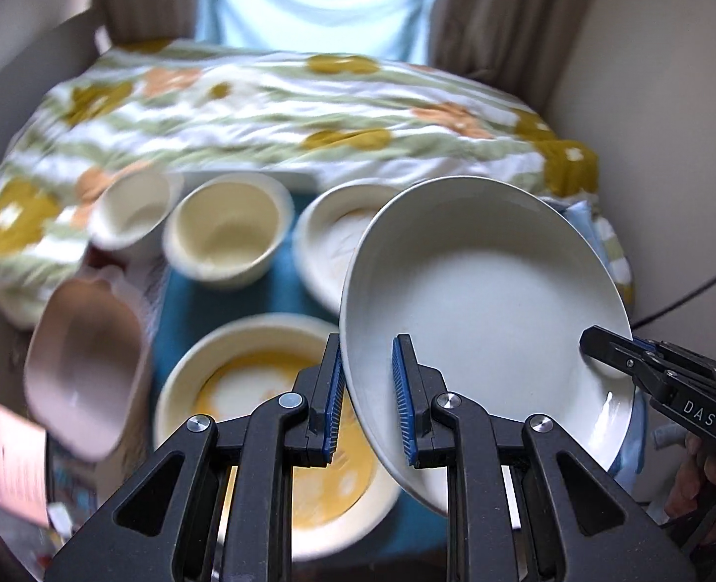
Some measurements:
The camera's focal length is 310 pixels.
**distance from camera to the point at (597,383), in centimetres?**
13.9 cm.

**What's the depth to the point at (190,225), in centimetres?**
26.0 cm.

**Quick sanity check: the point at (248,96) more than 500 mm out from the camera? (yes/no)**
Yes.

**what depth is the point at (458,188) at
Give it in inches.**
5.8 in.

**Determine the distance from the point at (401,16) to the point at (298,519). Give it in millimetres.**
1566 mm.

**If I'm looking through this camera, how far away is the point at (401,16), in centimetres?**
91.9 cm.

